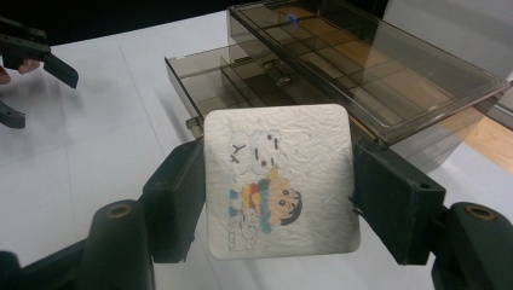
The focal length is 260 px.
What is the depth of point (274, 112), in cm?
9.3
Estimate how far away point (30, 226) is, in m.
0.23
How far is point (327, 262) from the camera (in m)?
0.21
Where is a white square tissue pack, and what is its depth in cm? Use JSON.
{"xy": [278, 148], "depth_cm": 9.0}
